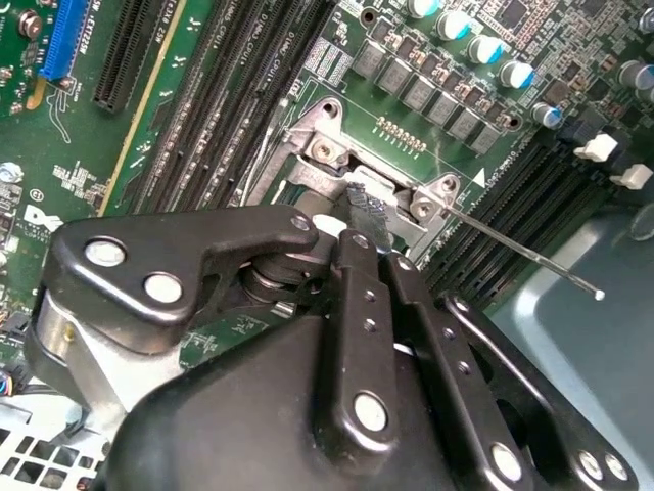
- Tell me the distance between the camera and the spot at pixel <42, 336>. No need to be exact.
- about 73 millimeters
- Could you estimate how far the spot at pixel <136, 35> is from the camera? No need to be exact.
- about 126 millimeters
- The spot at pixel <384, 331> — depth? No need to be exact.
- about 83 millimeters
